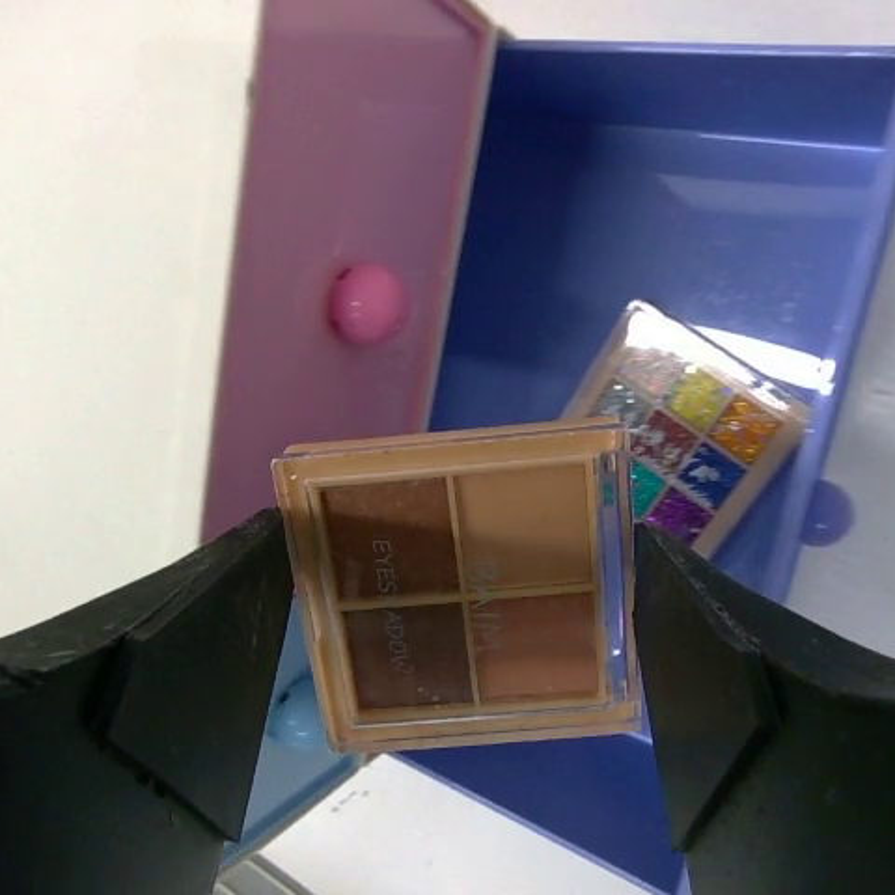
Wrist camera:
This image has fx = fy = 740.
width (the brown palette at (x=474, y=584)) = 6.0 centimeters
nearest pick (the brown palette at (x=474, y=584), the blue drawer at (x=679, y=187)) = the brown palette
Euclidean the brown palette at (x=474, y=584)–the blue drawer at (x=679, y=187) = 18.0 centimeters
